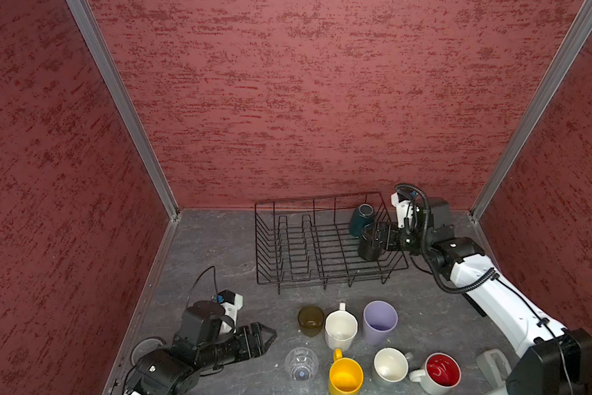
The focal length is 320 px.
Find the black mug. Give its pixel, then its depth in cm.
(372, 252), 105.7 cm
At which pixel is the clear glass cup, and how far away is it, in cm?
(301, 364), 85.7 cm
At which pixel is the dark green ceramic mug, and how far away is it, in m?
(365, 215), 1.050 m
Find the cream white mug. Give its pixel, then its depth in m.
(390, 364), 0.822 m
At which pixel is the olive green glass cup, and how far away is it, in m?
(311, 321), 0.930 m
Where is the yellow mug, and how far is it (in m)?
(346, 375), 0.833 m
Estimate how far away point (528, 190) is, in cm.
100.0
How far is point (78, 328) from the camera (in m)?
0.765
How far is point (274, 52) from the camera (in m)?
0.825
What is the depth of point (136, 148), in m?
1.022
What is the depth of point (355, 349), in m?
0.896
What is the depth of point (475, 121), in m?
0.990
